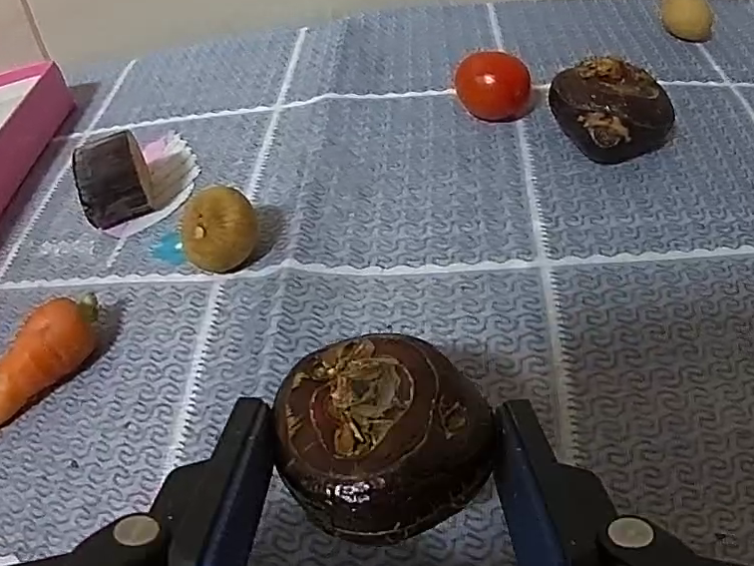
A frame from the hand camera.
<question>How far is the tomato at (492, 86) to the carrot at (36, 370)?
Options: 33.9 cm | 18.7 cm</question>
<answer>18.7 cm</answer>
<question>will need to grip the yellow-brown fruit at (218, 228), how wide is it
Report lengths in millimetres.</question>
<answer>26 mm.</answer>
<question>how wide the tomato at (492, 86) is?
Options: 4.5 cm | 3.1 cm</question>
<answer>3.1 cm</answer>
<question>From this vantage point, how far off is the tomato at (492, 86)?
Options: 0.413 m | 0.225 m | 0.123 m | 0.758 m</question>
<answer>0.225 m</answer>
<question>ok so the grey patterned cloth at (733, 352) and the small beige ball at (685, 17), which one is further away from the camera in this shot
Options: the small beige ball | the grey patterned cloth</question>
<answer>the small beige ball</answer>
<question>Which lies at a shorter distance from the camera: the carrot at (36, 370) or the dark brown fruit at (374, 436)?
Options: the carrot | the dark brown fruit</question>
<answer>the dark brown fruit</answer>
